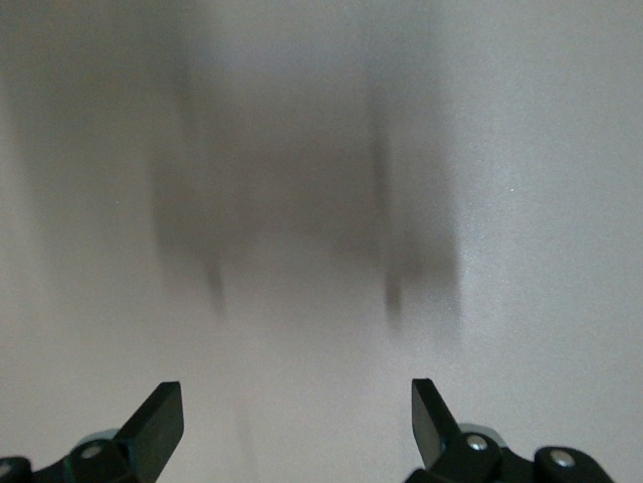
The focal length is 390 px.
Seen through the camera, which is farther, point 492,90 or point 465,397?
point 465,397

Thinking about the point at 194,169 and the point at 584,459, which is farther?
the point at 194,169

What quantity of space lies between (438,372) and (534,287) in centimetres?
6.2

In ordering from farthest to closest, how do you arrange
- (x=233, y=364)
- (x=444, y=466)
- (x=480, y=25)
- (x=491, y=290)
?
(x=233, y=364), (x=491, y=290), (x=480, y=25), (x=444, y=466)

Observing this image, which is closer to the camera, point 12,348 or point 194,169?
point 194,169

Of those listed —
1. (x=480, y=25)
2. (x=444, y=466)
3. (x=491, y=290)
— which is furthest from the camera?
(x=491, y=290)

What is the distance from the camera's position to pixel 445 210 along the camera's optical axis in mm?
183

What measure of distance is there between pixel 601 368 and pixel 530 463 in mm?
109

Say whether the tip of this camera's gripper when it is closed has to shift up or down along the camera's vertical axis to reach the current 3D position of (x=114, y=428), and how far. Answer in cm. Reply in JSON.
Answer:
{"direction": "down", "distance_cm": 5.7}

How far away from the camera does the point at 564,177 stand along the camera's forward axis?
16.9 cm

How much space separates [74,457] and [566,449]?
12.6 cm

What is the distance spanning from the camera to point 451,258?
18.7 cm

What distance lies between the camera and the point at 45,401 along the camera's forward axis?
9.74 inches

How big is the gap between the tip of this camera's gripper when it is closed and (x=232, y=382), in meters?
0.069

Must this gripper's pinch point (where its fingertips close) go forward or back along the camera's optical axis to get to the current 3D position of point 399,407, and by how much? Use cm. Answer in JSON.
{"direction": "forward", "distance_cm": 3.9}

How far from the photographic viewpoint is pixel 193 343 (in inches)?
8.64

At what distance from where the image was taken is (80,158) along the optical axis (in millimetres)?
210

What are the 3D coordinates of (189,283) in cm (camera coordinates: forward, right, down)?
(21.4, -7.4, 2.2)

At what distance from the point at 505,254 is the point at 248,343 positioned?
0.139m

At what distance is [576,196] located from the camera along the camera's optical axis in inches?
6.67

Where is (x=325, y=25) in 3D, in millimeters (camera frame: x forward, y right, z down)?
(176, 0, -99)

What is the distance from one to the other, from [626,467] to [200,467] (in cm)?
22.7

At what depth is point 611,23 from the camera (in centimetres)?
15.6

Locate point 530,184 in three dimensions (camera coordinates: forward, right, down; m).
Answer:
(0.174, 0.093, -0.026)

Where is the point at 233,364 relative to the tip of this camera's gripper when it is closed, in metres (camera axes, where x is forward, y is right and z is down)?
(0.051, -0.039, 0.008)

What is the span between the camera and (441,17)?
0.167 meters

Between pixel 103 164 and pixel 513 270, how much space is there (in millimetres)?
218
